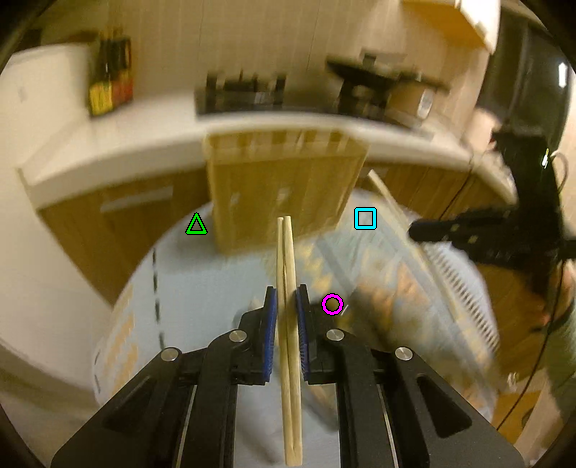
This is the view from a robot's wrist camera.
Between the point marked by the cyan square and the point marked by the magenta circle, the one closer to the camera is the point marked by the magenta circle.
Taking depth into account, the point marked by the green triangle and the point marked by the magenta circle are 0.231 meters apart.
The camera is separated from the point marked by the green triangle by 0.322 meters.
